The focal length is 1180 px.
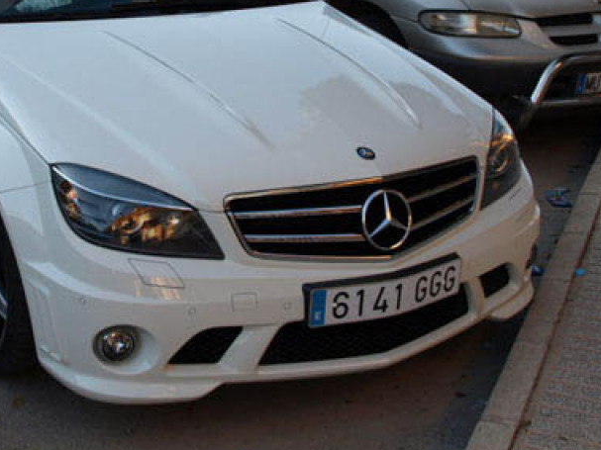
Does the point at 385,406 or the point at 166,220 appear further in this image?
the point at 385,406

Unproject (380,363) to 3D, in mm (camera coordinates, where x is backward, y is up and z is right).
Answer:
(-3722, -424, 243)

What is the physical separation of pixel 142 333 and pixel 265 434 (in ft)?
1.97

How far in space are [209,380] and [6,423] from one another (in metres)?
0.72

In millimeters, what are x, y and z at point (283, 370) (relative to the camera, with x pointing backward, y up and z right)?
(-3577, -432, -53)

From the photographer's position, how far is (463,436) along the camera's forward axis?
3.88 metres

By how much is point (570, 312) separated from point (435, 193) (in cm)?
107

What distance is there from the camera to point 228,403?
3.95m

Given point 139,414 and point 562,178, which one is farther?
point 562,178

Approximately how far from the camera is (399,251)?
145 inches

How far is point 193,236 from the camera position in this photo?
3.43m

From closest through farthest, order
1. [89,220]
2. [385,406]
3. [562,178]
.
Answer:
[89,220] < [385,406] < [562,178]

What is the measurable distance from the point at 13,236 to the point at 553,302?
6.99 ft

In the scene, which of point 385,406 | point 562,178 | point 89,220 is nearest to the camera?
point 89,220

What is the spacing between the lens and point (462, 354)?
14.5 feet

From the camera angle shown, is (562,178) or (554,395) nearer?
(554,395)

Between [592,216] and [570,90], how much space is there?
1159mm

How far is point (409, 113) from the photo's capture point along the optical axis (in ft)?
13.2

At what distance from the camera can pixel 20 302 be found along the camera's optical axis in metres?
3.61

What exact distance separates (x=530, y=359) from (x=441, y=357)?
36 cm

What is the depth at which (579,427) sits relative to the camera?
378cm

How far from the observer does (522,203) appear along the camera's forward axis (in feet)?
13.8

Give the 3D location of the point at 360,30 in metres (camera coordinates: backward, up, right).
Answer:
(-4.87, 0.81, 0.25)
